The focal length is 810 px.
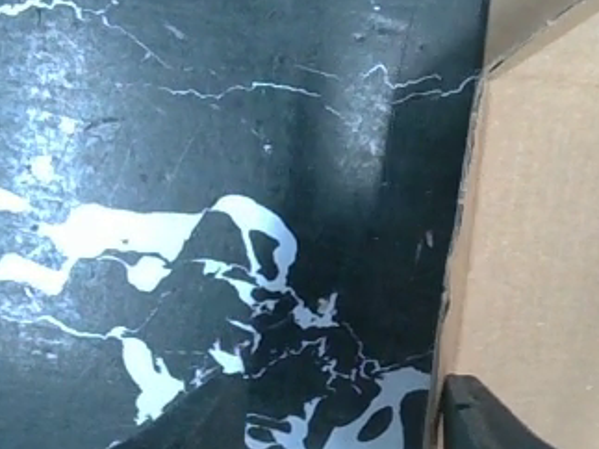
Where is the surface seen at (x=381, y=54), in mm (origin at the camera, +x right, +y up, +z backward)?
(17, 34, -167)

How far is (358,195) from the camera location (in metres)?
0.170

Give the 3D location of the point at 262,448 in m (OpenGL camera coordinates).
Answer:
(-0.008, -0.050, -0.177)

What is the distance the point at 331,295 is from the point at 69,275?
0.054 meters

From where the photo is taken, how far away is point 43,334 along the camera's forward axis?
173 millimetres

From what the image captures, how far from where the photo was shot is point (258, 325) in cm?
17.4

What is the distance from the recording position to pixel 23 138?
168 millimetres

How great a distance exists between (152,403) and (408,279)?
0.061m

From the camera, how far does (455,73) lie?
16.8 centimetres

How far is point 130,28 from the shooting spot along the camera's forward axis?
0.166 meters

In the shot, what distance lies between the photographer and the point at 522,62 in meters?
0.167

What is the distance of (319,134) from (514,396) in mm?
72

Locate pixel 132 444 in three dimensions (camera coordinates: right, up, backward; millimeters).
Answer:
(-22, -29, -107)

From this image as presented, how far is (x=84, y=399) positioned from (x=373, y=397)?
0.205ft

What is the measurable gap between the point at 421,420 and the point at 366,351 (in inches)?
0.81

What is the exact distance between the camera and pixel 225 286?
0.172 metres

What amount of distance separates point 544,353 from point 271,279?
63mm

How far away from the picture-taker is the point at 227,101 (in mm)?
168
